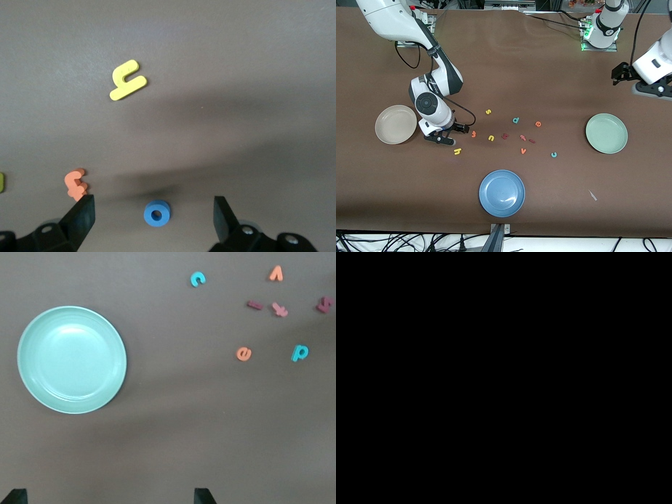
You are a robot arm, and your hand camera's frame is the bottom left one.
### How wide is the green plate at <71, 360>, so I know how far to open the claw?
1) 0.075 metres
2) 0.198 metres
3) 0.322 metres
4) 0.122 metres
2

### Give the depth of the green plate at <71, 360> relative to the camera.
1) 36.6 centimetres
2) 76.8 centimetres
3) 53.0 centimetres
3

